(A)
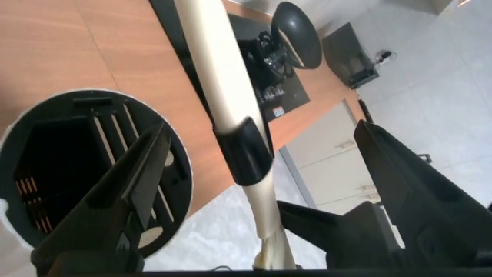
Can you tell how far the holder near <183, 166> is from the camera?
24 cm

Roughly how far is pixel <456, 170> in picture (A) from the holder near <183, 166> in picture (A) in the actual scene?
235 cm

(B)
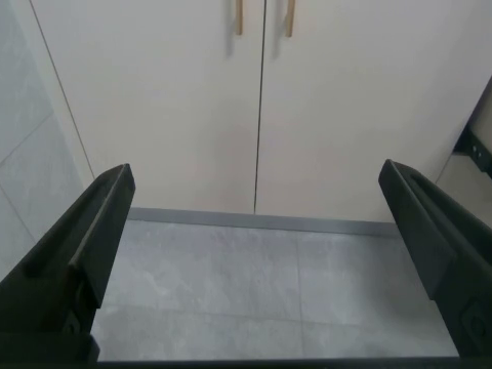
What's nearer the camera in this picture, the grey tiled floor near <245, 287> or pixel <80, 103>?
pixel <80, 103>

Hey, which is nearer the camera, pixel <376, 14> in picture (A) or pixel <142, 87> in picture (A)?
pixel <142, 87> in picture (A)

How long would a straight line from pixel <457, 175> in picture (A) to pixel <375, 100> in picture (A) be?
82 cm

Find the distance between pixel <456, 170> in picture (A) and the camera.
188 cm

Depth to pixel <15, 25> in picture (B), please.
57 cm

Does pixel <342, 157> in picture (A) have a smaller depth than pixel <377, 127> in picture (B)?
no

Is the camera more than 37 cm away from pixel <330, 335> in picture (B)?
yes

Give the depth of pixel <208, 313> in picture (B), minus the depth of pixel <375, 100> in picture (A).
-119 cm

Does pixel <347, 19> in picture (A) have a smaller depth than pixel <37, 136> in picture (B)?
no

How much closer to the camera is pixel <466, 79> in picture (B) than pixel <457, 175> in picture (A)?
127 cm

